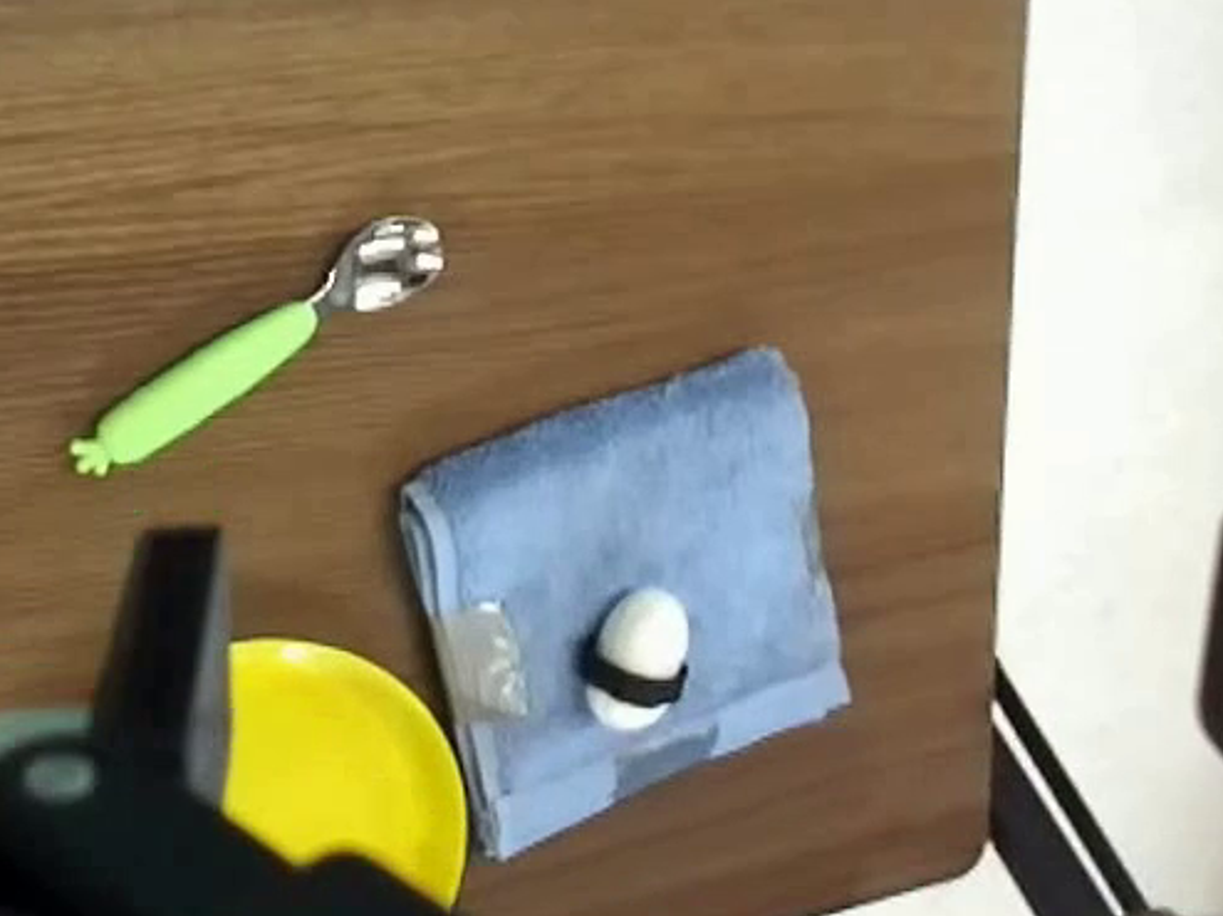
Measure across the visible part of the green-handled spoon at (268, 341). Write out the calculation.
True size ≈ 15.1 cm
Edges: (77, 469), (438, 229)
Size in the image = √((438 - 77)² + (469 - 229)²) = 433 px
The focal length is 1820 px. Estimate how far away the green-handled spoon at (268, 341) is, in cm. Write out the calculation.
Depth = focal length × true size / size in the image = 1820 × 15.1 / 433 = 63.5 cm
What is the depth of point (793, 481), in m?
0.716
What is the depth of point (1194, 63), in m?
1.664
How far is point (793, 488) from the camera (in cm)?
71.8
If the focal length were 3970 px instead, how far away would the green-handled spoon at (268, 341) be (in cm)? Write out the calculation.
Depth = focal length × true size / size in the image = 3970 × 15.1 / 433 = 138.4 cm
